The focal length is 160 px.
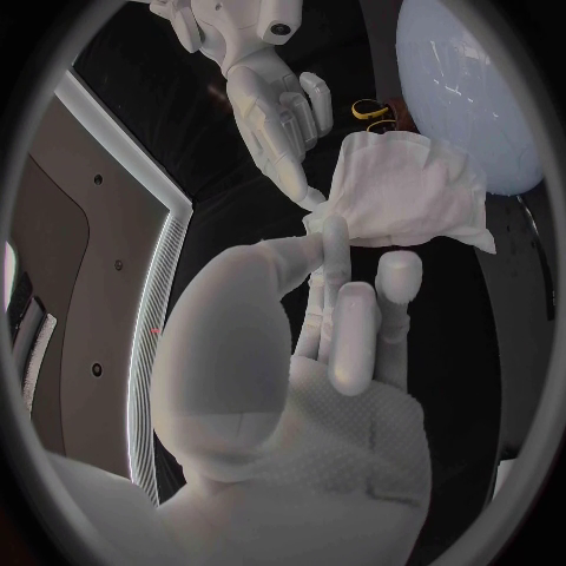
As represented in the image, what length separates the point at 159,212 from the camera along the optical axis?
1229 millimetres

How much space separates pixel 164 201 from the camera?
4.162 feet

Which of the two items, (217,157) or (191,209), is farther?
(191,209)

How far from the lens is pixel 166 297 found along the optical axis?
1166 mm

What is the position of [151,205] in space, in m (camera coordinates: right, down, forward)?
(-1.262, -0.588, 1.133)

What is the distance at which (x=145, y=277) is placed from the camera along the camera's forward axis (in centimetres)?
104.1

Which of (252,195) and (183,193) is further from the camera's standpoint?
(183,193)

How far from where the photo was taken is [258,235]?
87.8cm

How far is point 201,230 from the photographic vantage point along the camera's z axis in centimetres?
126.8

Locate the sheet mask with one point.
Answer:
[407, 195]

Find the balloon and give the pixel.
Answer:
(471,96)

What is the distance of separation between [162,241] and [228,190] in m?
0.734

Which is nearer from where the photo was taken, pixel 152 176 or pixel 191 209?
pixel 152 176

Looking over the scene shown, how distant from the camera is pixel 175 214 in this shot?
4.561ft

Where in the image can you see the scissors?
(373,110)

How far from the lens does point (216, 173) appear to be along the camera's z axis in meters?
1.317

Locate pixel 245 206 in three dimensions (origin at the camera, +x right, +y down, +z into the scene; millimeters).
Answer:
(-273, -427, 1049)

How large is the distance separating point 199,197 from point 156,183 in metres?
0.508

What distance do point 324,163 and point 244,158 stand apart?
741 mm

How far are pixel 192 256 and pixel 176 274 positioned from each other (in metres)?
0.249
